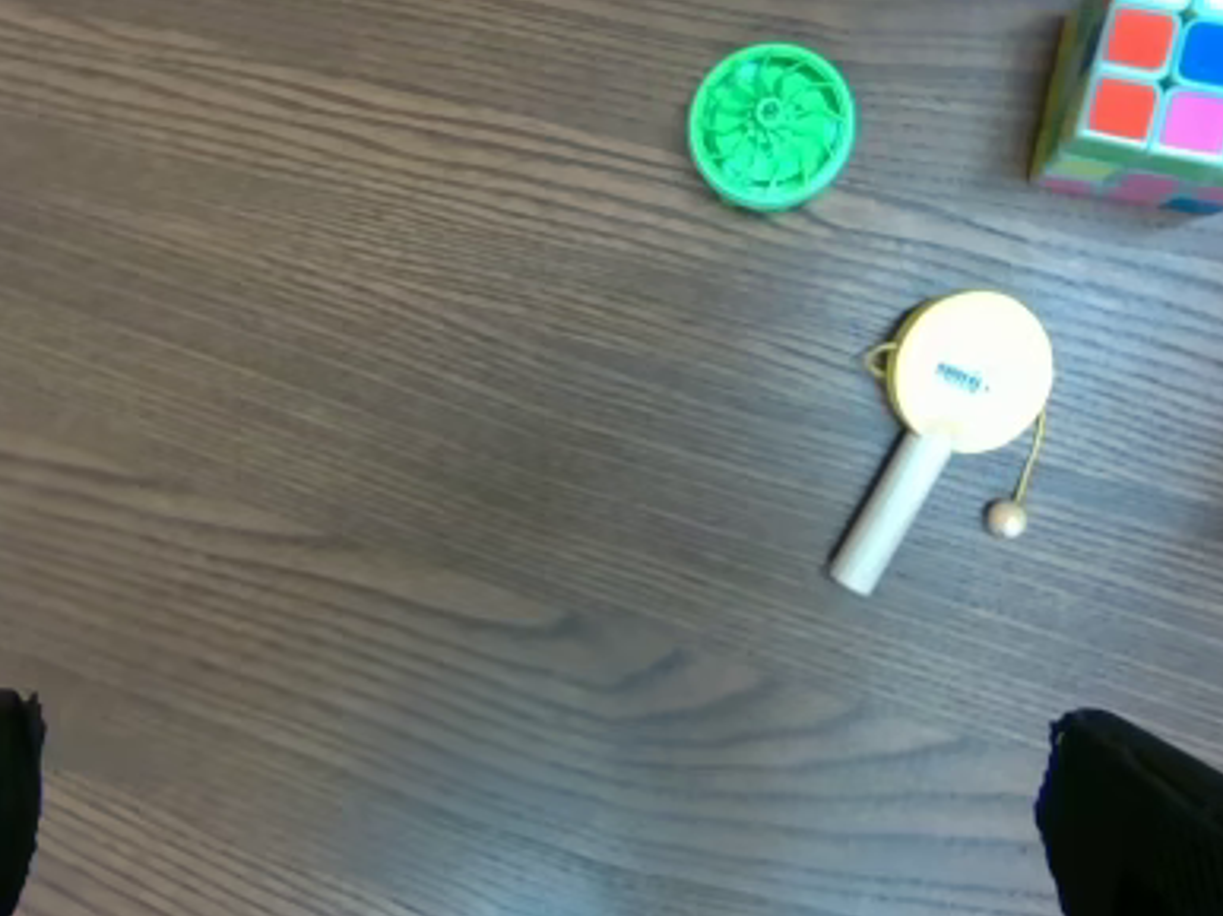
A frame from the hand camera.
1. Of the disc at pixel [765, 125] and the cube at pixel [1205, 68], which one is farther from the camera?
disc
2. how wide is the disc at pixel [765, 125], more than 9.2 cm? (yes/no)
No.
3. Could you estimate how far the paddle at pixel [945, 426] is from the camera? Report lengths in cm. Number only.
31.6
